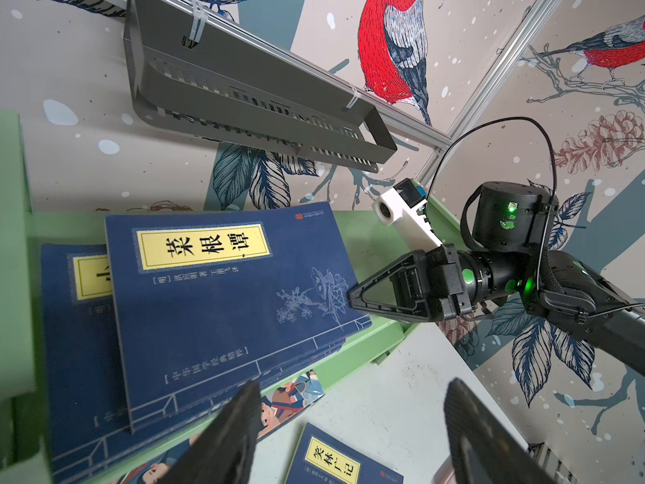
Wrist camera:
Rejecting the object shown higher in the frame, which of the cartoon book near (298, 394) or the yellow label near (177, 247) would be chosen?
the cartoon book
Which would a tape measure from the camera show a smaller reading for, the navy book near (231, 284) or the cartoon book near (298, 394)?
the navy book
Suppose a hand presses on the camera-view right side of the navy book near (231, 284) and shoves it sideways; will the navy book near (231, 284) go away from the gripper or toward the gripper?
away from the gripper
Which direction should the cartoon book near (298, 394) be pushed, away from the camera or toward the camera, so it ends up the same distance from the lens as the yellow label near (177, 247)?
toward the camera
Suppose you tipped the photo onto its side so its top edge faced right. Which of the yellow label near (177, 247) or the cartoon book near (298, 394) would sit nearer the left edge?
the cartoon book
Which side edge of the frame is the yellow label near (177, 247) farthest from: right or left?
right
